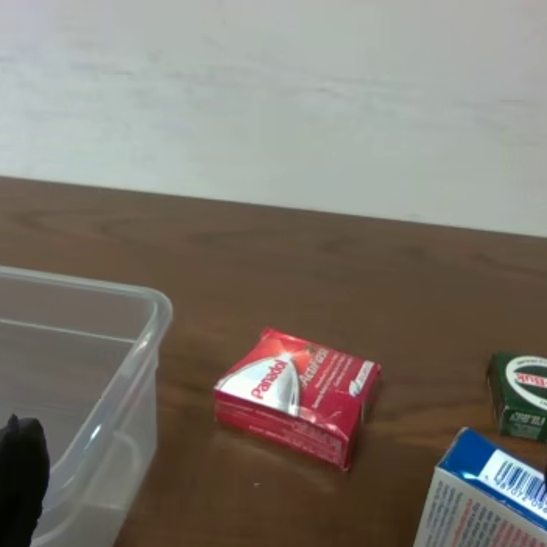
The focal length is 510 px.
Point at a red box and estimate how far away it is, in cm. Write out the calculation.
Location: (295, 391)
Opposite edges: (231, 369), (363, 417)
Apparent size = √((363 − 231)² + (417 − 369)²) = 140 px
Real size ≈ 8.5 cm
Depth = focal length × real size ÷ apparent size = 510 × 8.5 ÷ 140 = 31.0 cm
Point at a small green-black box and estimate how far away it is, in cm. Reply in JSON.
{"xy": [544, 399], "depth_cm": 32.0}
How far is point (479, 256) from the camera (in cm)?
54.5
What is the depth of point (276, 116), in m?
0.550
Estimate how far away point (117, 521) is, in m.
0.252
